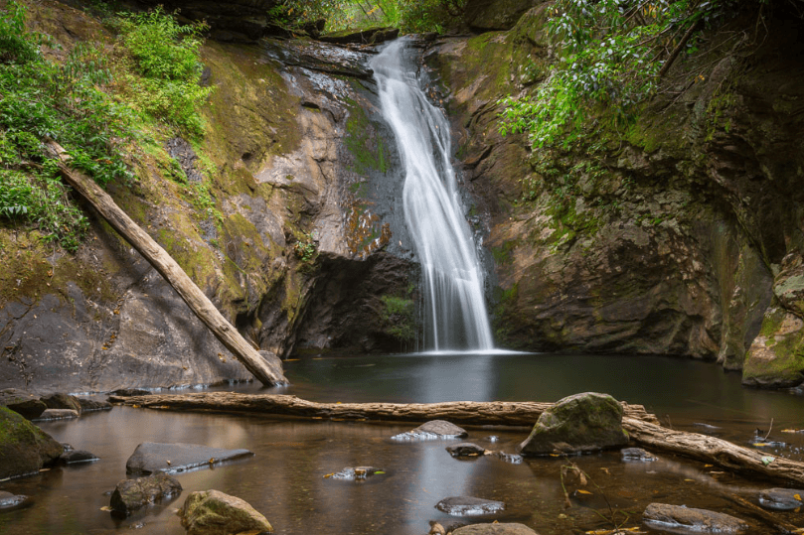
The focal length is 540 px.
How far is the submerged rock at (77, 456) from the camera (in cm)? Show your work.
Edges: (59, 460), (99, 458)
Physical size: about 29.6 cm
Size in pixels = sqrt((99 - 59)^2 + (460 - 458)^2) = 40 px
Depth = focal length * physical size / size in pixels = 540 * 29.6 / 40 = 399.6 cm
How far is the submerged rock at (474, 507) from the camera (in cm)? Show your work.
Edges: (435, 506), (504, 506)
Physical size: about 38.3 cm
Size in pixels = 504 - 435 = 69 px
Depth = focal length * physical size / size in pixels = 540 * 38.3 / 69 = 299.7 cm
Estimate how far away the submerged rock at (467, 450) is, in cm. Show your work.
Edges: (445, 449), (485, 449)
Physical size: about 30.8 cm
Size in pixels = 485 - 445 = 40 px
Depth = focal length * physical size / size in pixels = 540 * 30.8 / 40 = 415.8 cm
